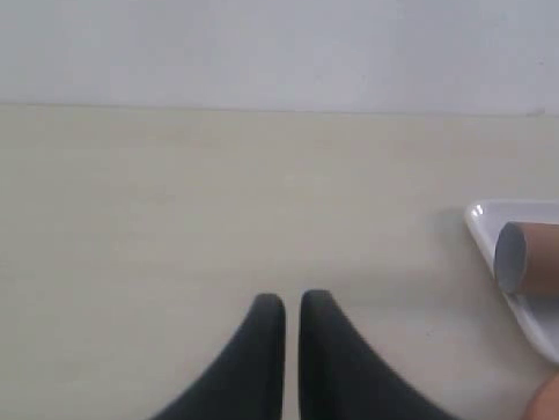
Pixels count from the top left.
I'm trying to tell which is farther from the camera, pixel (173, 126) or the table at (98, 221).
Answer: Pixel (173, 126) is further.
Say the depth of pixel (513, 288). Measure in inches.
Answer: 15.7 in.
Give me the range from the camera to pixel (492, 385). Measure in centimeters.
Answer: Somewhere near 34.7 cm.
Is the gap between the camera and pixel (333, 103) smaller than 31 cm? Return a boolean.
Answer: False
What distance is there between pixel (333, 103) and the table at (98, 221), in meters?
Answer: 0.329 m
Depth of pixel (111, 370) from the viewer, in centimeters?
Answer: I'd say 34.6 cm.
